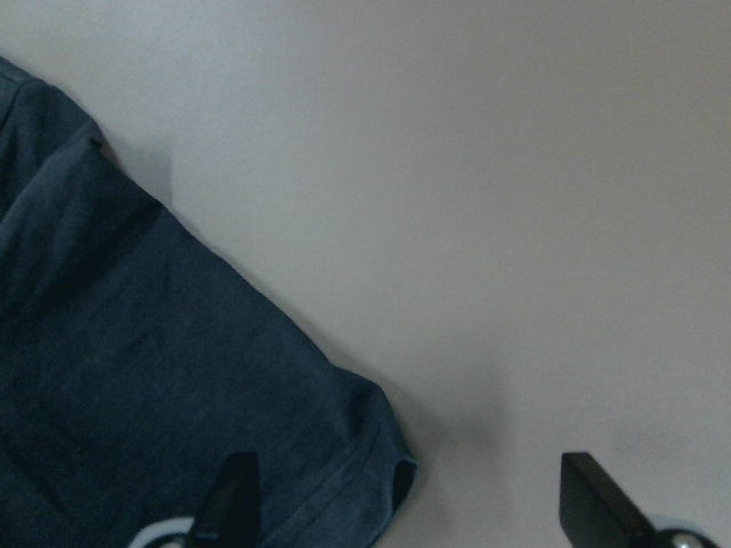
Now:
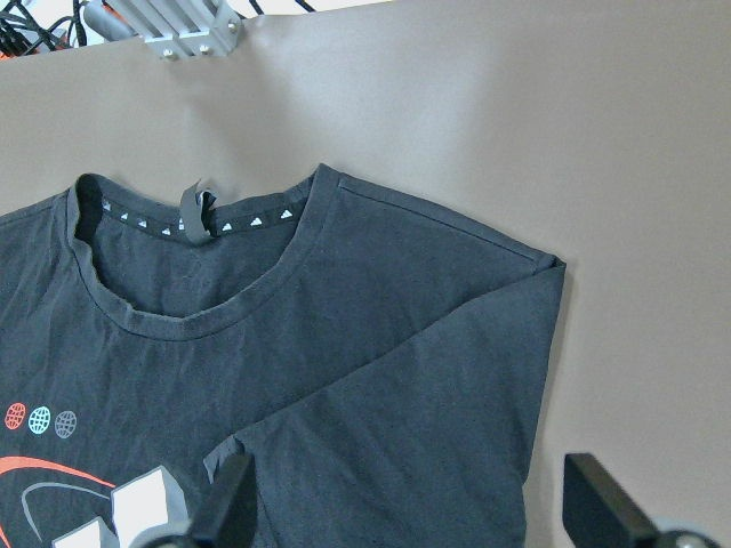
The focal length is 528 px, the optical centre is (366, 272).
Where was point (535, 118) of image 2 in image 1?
out of view
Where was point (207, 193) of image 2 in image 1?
out of view
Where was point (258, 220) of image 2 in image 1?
out of view
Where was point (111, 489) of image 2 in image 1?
out of view
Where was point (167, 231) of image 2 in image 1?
out of view
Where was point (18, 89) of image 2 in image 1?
out of view
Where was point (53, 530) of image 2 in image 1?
out of view
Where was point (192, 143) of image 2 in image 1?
out of view
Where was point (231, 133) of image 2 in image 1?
out of view
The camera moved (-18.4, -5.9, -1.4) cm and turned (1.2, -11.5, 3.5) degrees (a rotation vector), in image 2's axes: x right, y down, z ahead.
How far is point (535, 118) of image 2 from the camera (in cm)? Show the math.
In image 1: out of view, so can't triangulate
Depth by eye ~ 30.9 cm
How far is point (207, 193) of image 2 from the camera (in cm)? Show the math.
In image 1: out of view, so can't triangulate
Depth by eye ~ 34.7 cm
